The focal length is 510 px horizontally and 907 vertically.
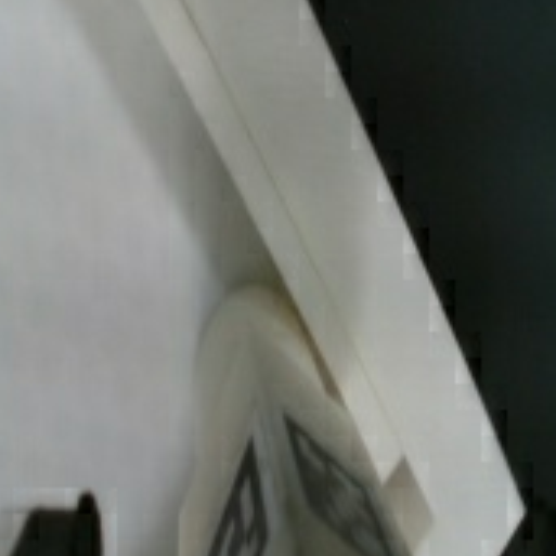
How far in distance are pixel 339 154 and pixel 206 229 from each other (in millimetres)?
43

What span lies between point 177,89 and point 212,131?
2.8cm

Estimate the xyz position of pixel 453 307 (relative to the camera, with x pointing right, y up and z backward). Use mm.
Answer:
(54, -5, -159)

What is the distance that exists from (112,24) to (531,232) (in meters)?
0.127

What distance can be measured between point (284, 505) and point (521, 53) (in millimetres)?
121

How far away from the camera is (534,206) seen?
0.159m

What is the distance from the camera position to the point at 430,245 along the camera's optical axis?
6.09 inches

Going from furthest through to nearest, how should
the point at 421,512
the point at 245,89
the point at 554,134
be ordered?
the point at 554,134 > the point at 421,512 > the point at 245,89

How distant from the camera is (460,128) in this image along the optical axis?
151 millimetres

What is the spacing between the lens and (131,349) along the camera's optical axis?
0.143 metres

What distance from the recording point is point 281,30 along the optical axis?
109 millimetres

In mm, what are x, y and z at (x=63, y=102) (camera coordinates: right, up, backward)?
(-54, 25, -131)

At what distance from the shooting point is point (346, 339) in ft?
0.403

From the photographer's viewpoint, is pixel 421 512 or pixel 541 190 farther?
pixel 541 190

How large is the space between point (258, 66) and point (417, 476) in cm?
7.0

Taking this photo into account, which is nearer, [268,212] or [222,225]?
[268,212]

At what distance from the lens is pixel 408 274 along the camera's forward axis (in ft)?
0.401

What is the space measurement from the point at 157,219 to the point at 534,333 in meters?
0.119

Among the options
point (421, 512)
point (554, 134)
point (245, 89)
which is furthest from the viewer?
point (554, 134)

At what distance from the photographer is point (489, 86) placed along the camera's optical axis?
0.495ft

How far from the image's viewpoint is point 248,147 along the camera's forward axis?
0.368ft

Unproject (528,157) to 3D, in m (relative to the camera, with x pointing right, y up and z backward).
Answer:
(0.076, 0.021, -0.156)
